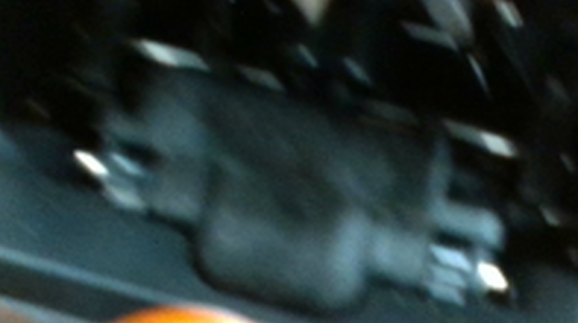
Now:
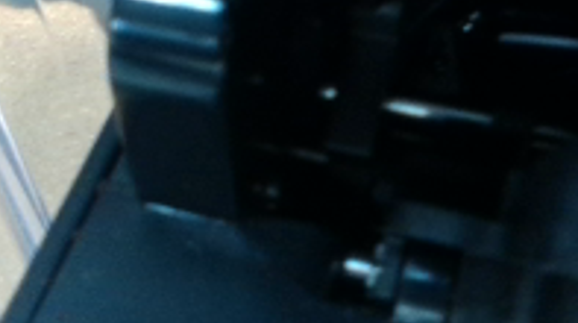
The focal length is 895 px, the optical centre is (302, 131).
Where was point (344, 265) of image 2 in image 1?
[79, 159]
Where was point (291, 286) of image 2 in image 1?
[36, 171]
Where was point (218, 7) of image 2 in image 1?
out of view
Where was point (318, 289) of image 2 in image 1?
[55, 174]
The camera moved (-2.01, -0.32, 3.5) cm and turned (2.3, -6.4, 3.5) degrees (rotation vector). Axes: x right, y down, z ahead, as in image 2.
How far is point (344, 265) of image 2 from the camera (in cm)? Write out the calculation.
Match in image 1: (79, 159)
Lens distortion: small
Corrected for the turn = (79, 159) rotated by (-2.3, 6.4, -3.5) degrees = (185, 204)
Parallax in x = 185 - 344 = -159 px
Pixels from centre = 185 - 302 = -117 px
Depth = (focal length * move right - pixels from centre * move ahead) / parallax = (895 * (-2.01) - (-117) * 3.5) / (-159) = (-1798.95 - (-409.5)) / (-159) = -1389.45 / (-159) = 8.7 cm
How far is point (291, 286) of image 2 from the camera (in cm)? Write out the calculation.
Match in image 1: (36, 171)
Lens distortion: small
Corrected for the turn = (36, 171) rotated by (-2.3, 6.4, -3.5) degrees = (145, 218)
Parallax in x = 145 - 291 = -146 px
Pixels from centre = 145 - 302 = -157 px
Depth = (focal length * move right - pixels from centre * move ahead) / parallax = (895 * (-2.01) - (-157) * 3.5) / (-146) = (-1798.95 - (-549.5)) / (-146) = -1249.45 / (-146) = 8.6 cm
